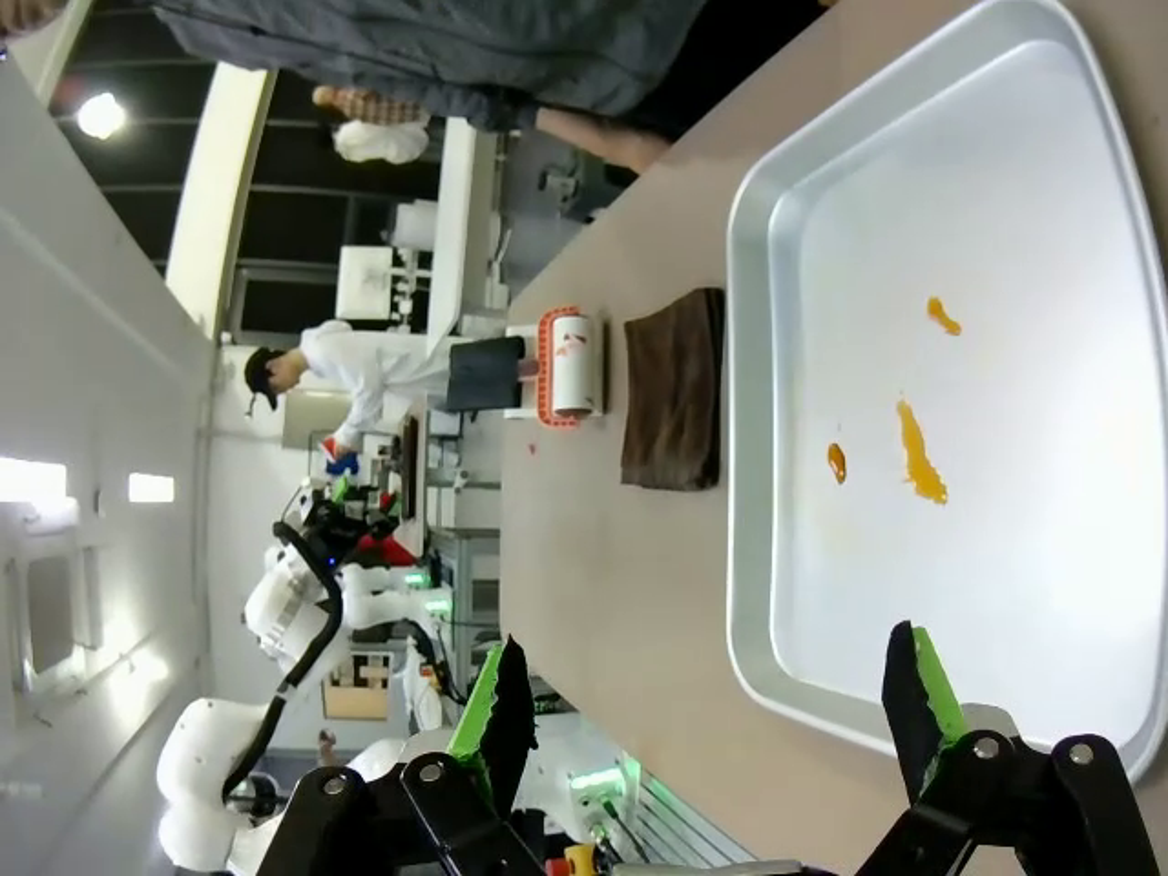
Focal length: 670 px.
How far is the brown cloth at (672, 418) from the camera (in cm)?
56.6
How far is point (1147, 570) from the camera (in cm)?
18.4
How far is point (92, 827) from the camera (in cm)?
236.2
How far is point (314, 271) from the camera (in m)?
5.359
